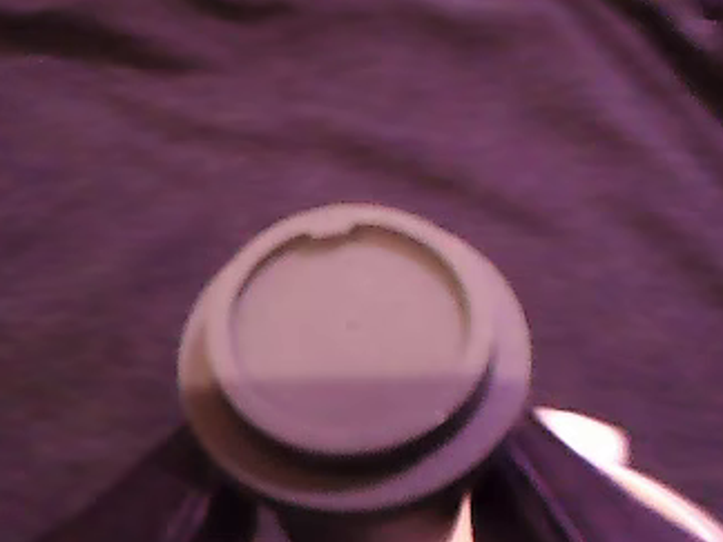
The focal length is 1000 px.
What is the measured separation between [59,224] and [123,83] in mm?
79

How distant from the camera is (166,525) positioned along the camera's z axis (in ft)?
0.299

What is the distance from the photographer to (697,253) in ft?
1.203

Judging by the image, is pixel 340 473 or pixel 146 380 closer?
pixel 340 473

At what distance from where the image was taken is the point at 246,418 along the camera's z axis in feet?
0.285

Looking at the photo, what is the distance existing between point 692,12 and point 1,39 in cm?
28.3

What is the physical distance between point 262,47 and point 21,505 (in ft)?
0.680

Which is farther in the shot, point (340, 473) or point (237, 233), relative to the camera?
point (237, 233)

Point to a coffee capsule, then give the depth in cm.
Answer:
[351,360], 9.1 cm

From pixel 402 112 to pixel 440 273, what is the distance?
0.965 ft

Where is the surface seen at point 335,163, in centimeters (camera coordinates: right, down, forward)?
(-0.9, -3.9, 36.6)

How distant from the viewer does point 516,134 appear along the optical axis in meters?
0.390

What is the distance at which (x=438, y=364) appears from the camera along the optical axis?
0.296 feet

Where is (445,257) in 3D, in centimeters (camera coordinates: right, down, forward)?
(0.8, -0.1, 9.7)

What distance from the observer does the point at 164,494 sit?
97 millimetres

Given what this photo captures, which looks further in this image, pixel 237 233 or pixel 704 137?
pixel 704 137

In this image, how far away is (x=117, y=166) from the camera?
344 mm

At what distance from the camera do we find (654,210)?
37.6 cm
